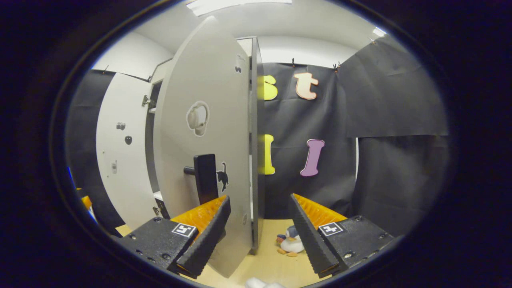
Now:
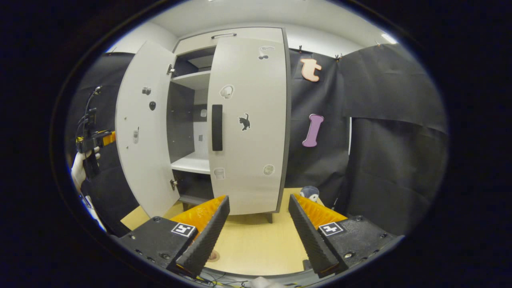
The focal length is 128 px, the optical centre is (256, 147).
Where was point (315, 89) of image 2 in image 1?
[313, 109]
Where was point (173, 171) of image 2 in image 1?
[155, 200]
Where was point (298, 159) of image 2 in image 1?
[296, 190]
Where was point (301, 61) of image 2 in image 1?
[295, 77]
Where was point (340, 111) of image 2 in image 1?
[343, 131]
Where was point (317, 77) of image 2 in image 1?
[313, 94]
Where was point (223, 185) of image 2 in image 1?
hidden
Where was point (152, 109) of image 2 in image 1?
[128, 143]
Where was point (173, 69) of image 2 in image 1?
[149, 100]
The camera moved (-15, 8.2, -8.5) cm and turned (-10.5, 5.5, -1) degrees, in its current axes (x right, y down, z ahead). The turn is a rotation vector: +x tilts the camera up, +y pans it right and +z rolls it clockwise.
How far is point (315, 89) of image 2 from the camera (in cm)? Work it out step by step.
In image 1: (313, 109)
Lens distortion: too large to triangulate
Depth by eye ≈ 90.0 cm
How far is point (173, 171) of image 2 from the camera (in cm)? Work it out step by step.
In image 1: (155, 200)
Lens distortion: too large to triangulate
Depth by eye ≈ 53.7 cm
